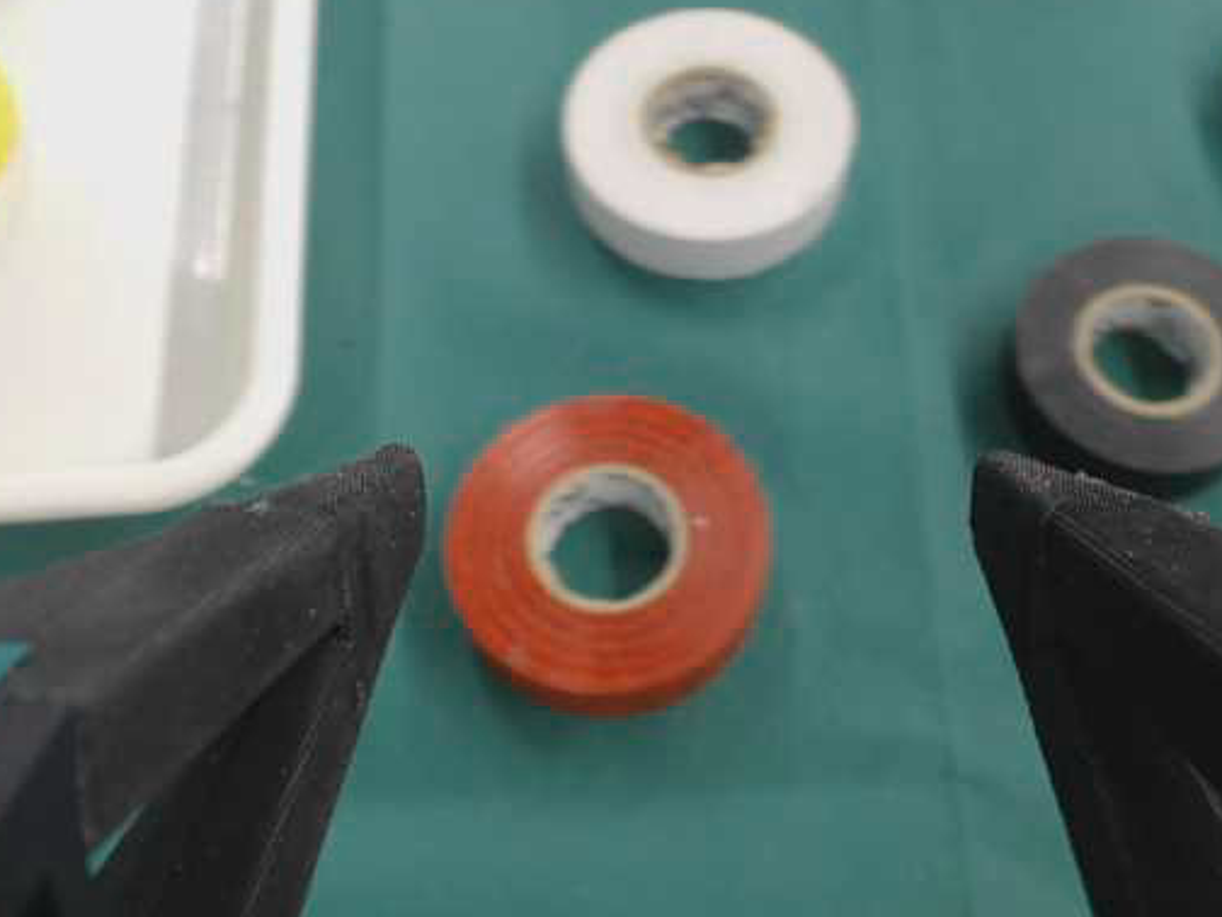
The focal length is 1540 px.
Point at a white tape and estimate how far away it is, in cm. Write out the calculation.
Position in the image: (731, 217)
Edge pixels: (563, 144), (854, 144)
Apparent size = 854 - 563 = 291 px
True size ≈ 7.7 cm
Depth = focal length × true size / apparent size = 1540 × 7.7 / 291 = 40.7 cm
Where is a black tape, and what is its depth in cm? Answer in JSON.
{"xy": [1155, 287], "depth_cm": 39.1}
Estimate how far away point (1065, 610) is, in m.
0.138
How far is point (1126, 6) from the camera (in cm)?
45.8
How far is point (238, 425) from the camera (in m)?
0.338
